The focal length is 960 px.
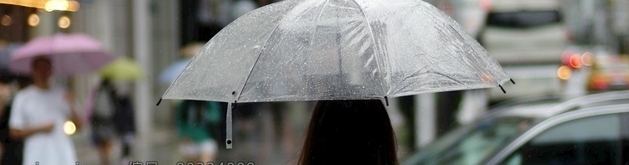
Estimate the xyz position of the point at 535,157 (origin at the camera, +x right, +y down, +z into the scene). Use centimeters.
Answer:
(125, 43, 537)

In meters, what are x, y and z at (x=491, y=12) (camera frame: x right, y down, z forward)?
(3.61, -1.44, 19.46)

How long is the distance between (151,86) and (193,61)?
1774 cm

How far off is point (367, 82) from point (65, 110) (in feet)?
16.6

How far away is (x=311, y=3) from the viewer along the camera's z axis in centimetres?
311

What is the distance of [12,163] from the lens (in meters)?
7.60

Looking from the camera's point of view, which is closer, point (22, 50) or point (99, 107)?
point (22, 50)

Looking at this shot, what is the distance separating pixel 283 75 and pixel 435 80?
48 cm

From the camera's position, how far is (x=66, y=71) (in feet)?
30.6

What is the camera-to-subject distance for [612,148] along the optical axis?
5.12 m

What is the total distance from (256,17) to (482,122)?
13.5ft

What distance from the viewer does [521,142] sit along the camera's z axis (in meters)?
5.29

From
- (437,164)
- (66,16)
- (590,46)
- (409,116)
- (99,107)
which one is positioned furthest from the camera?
(590,46)

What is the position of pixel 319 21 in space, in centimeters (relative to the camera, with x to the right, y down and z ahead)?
(2, -19, 303)

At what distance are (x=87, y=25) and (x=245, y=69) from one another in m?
15.2

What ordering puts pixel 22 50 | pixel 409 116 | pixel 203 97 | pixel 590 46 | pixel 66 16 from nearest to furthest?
pixel 203 97, pixel 22 50, pixel 409 116, pixel 66 16, pixel 590 46

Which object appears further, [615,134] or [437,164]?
[437,164]

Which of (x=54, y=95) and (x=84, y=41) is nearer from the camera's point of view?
(x=54, y=95)

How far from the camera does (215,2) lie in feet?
80.1

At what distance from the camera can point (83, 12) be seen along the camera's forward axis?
17.5 m

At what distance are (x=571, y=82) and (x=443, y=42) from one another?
1415 cm

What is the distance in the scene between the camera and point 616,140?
512 centimetres

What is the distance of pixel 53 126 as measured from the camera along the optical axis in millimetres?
7275
